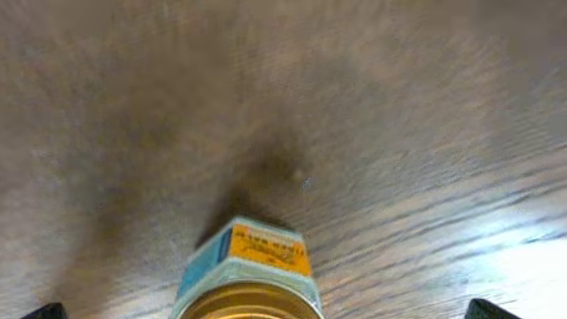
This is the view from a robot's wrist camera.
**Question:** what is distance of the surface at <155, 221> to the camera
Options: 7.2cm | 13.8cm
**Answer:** 13.8cm

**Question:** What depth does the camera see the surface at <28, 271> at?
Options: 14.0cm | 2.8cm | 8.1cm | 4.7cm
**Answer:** 14.0cm

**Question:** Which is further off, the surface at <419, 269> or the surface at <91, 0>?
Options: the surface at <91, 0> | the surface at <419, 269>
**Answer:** the surface at <419, 269>

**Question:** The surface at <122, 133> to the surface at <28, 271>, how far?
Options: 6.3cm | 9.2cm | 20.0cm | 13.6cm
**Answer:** 6.3cm

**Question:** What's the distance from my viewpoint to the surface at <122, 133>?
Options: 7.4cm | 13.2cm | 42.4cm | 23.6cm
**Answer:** 13.2cm

